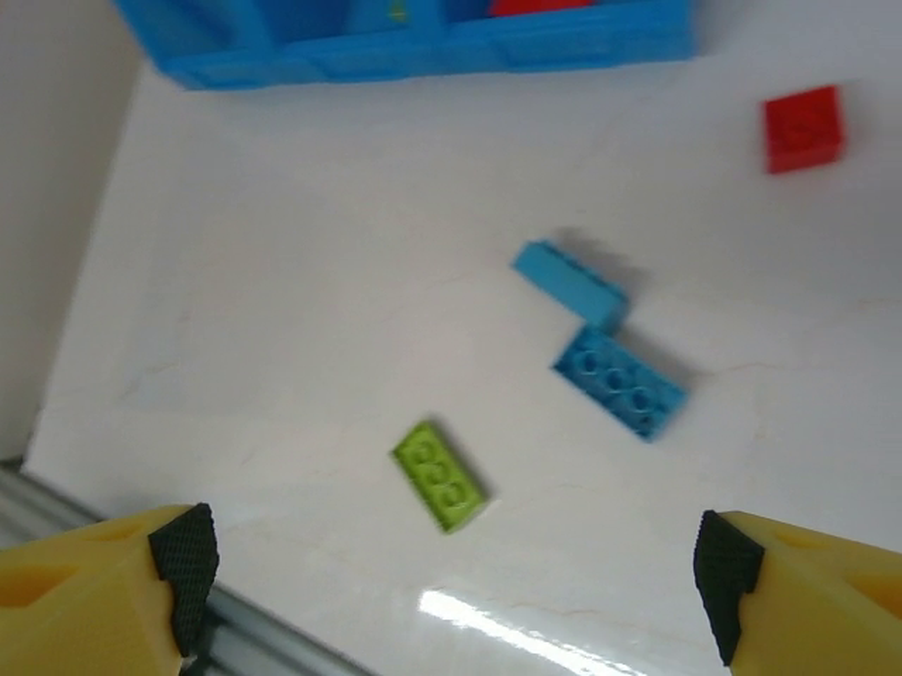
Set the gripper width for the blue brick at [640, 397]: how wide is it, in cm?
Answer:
3.0 cm
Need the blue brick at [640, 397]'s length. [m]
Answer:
0.063 m
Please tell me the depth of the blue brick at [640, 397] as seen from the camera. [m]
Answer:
0.278 m
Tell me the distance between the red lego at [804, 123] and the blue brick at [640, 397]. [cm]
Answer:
15.3 cm
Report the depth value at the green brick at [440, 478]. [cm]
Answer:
33.6 cm
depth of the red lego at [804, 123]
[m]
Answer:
0.263 m
